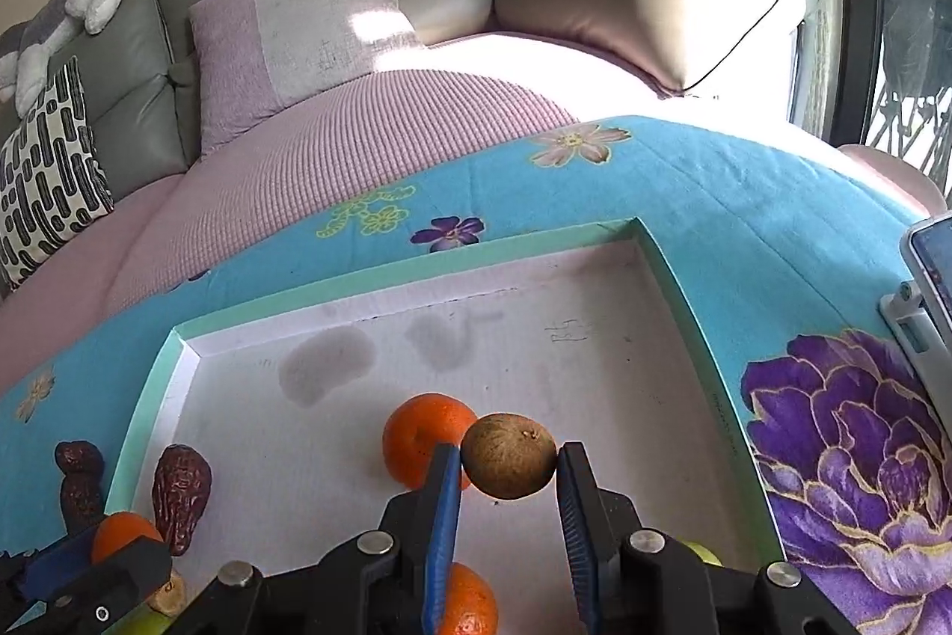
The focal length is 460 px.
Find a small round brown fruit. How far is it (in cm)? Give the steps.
Position in the image: (507, 453)
Opposite edges: (508, 413), (508, 499)
Span in pixels = 499 − 413 = 86 px
Real span ≈ 2.3 cm
Distance from the camera = focal length × real span ÷ span in pixels = 460 × 2.3 ÷ 86 = 12.3 cm
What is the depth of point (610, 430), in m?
0.18
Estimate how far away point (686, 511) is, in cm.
15.0
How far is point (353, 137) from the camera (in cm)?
43.0
